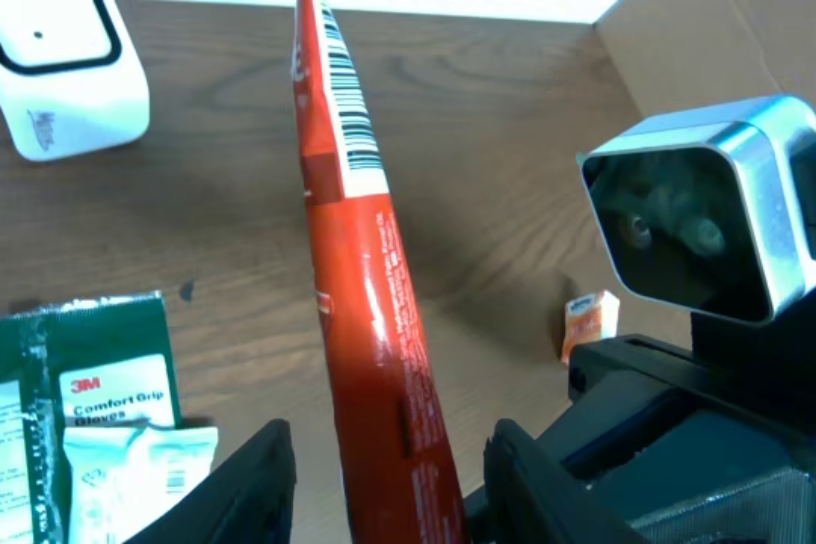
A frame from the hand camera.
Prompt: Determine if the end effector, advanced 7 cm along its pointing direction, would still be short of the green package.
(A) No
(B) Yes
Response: B

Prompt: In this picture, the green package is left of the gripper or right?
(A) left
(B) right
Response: A

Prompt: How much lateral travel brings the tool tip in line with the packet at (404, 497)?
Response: Right: 0.4 cm

